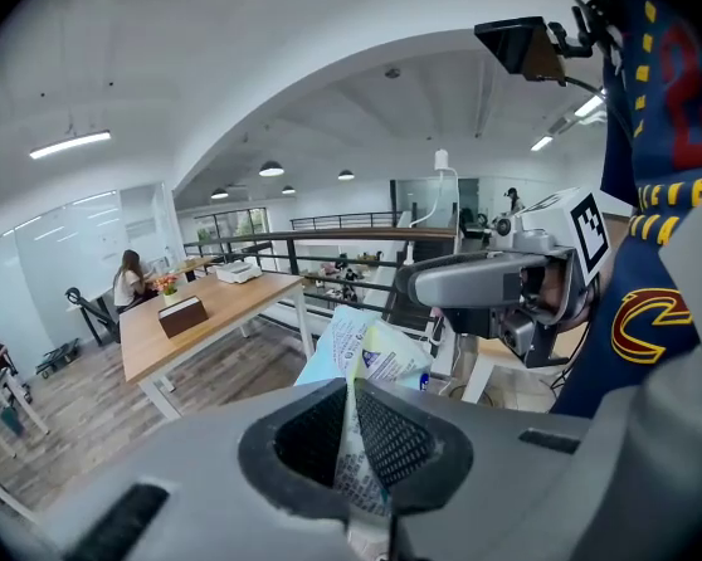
Where in the image can you see a packet?

367,352

